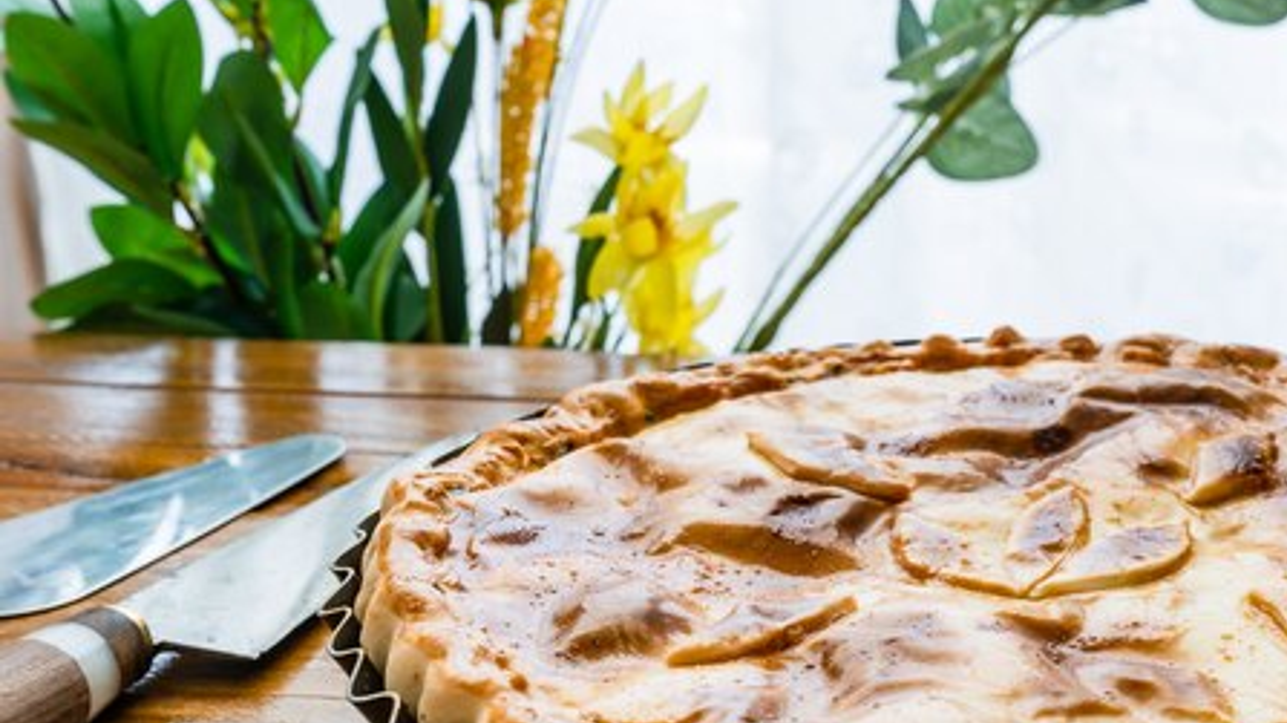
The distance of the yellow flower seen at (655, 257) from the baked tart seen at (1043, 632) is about 34.0cm.
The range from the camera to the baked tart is 57.4cm.
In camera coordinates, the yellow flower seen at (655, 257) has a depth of 87.9cm.
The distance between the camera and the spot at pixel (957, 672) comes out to 55.2cm.
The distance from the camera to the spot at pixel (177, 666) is 64.5cm.
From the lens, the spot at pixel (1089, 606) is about 58.5cm away.
